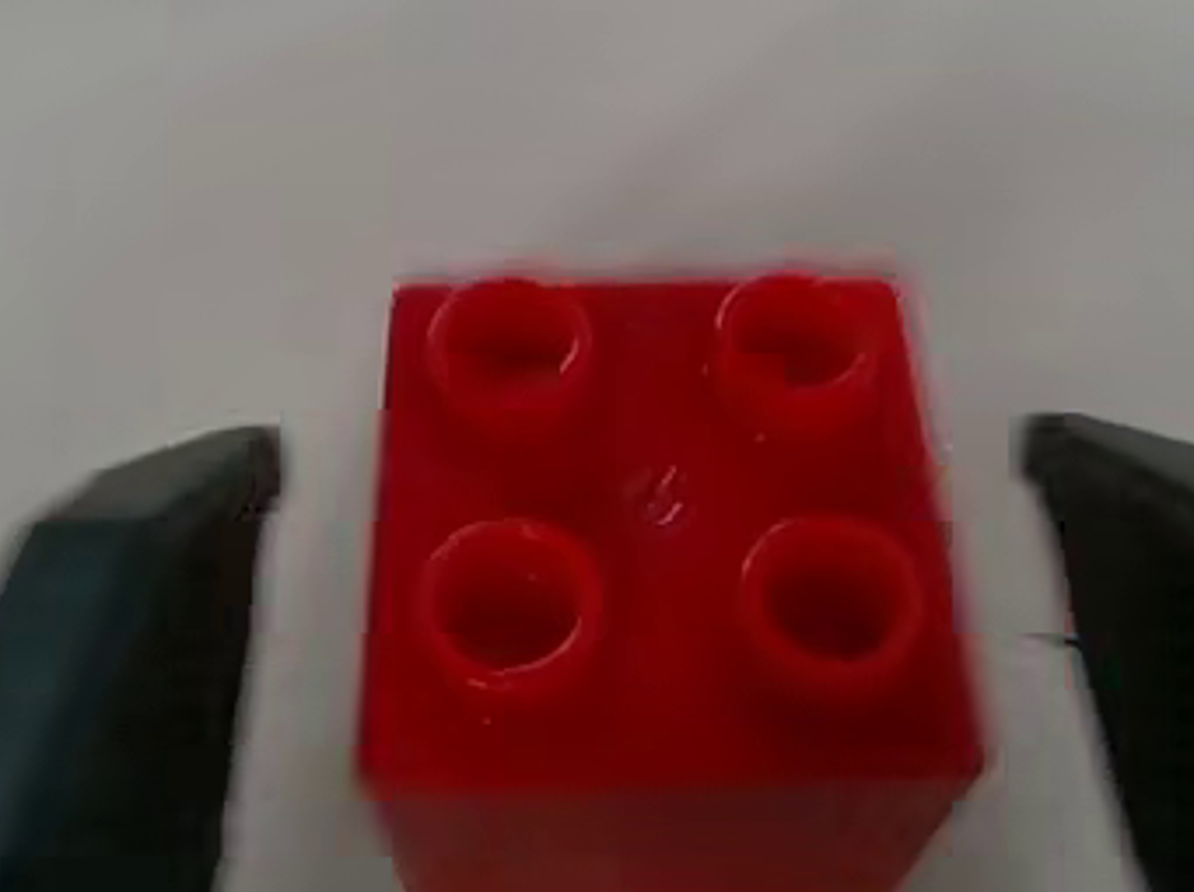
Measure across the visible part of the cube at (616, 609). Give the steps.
True size ≈ 3.3 cm
Opposite edges: (364, 617), (952, 599)
Size in the image = √((952 − 364)² + (617 − 599)²) = 588 px
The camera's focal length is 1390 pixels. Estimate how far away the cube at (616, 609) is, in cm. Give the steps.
Depth = focal length × true size ÷ size in the image = 1390 × 3.3 ÷ 588 = 7.8 cm
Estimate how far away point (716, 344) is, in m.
0.088
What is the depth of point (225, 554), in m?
0.093
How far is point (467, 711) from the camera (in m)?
0.075
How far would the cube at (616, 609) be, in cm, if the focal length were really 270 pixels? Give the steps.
Depth = focal length × true size ÷ size in the image = 270 × 3.3 ÷ 588 = 1.5 cm
